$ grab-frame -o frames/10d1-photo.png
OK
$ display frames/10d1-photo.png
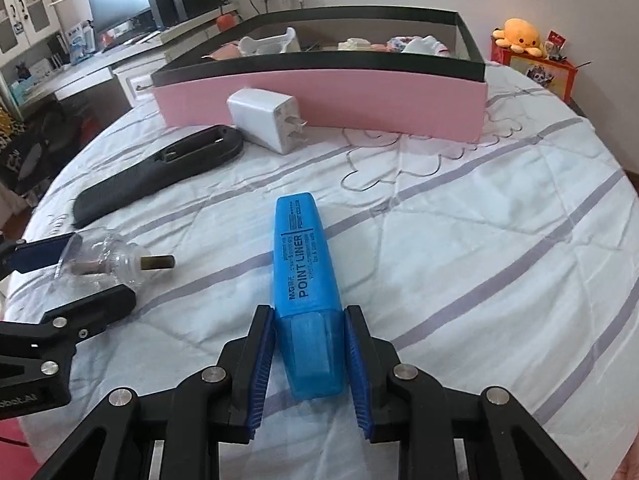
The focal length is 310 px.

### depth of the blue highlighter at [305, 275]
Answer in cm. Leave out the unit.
12.1

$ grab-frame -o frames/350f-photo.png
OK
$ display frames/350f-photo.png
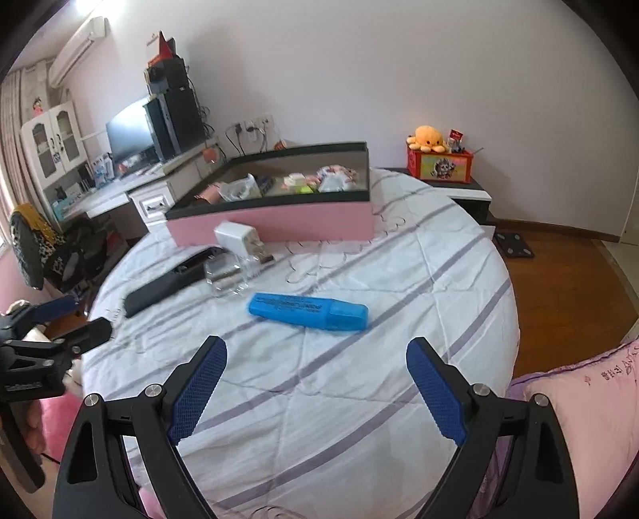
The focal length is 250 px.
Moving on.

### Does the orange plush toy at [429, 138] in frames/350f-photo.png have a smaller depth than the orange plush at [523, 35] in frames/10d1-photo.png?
no

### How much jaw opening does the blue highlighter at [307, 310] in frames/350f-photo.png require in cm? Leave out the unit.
2.5

